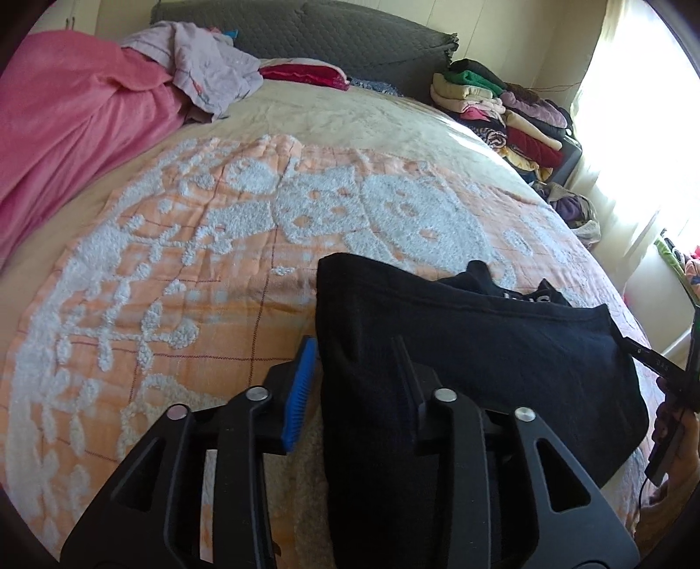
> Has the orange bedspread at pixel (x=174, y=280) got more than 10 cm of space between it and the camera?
yep
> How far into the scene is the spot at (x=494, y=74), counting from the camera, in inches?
approximately 45.9 in
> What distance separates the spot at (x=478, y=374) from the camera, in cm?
approximately 16.0 cm
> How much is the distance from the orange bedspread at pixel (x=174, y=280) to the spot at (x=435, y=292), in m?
approximately 0.201 m
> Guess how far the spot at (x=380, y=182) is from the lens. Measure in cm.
approximately 37.1 cm
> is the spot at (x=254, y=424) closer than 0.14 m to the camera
yep
